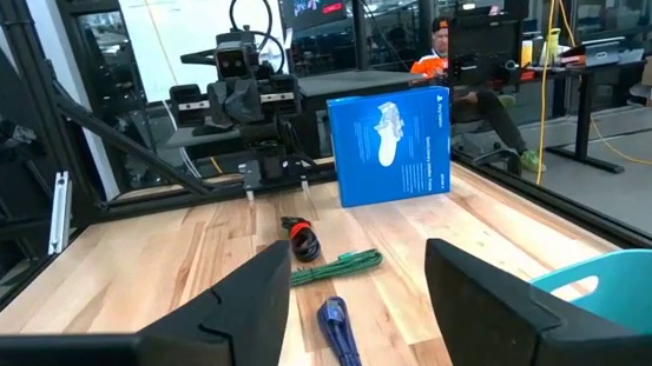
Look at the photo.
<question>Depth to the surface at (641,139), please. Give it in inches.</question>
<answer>About 124.1 inches</answer>
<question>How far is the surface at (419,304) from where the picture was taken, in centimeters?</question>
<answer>About 37.6 centimeters</answer>
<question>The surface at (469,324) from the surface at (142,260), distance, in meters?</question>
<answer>About 0.555 meters</answer>
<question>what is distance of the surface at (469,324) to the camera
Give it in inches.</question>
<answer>About 3.1 inches</answer>
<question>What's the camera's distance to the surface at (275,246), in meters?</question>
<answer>About 0.098 meters</answer>
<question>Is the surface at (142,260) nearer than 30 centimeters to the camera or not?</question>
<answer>No</answer>
